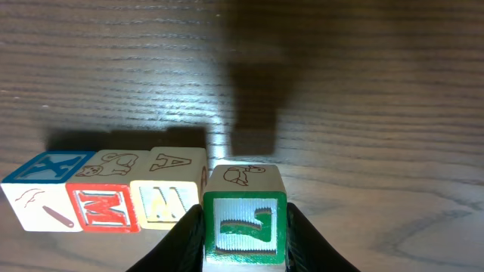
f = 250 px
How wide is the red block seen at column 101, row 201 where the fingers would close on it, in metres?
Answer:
0.029 m.
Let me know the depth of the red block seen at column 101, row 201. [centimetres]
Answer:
11.3 cm.
